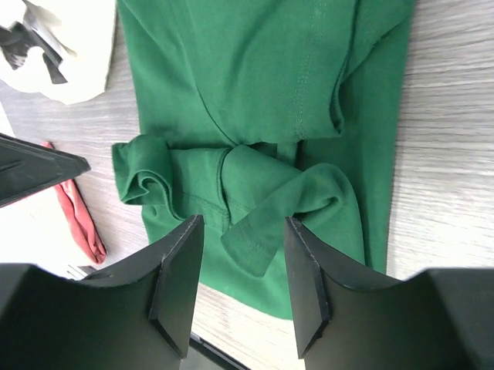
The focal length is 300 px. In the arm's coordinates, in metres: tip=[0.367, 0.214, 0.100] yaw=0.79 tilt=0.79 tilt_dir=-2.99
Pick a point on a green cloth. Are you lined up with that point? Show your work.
Green cloth: at (268, 98)
Spot straight below the gripper: (282, 195)
Offset right in the image ≈ -0.027 m
Offset up in the image ≈ 0.049 m
Image right, in the arm's axes = (cos(yaw), sin(yaw)) = (cos(0.79), sin(0.79)) = (0.704, 0.710)
Image up, in the arm's axes = (-sin(yaw), cos(yaw)) = (-0.710, 0.704)
Move = offset right × image right + offset up × image up = -0.027 × (0.704, 0.710) + 0.049 × (-0.710, 0.704) = (-0.054, 0.015) m
Target = tip + move = (0.367, 0.214) + (-0.054, 0.015) = (0.313, 0.229) m
Distance to move = √((-0.054)² + 0.015²) = 0.056 m
Lined up (within 0.02 m)? 0.056 ≥ 0.02, so no
